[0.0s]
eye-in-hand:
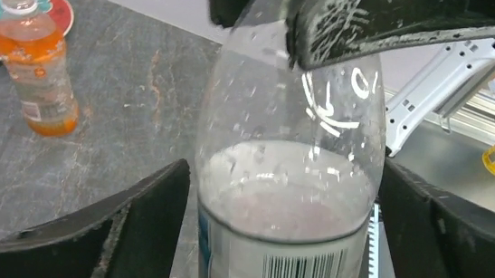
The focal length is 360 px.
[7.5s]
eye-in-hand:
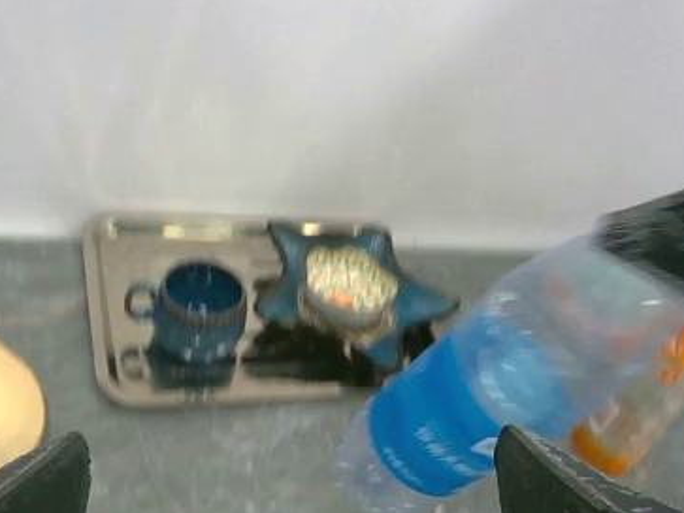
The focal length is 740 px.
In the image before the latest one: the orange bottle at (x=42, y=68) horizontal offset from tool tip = left by 27.7 cm
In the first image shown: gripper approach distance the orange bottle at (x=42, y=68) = 22.3 cm
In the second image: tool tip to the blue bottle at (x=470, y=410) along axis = 8.7 cm
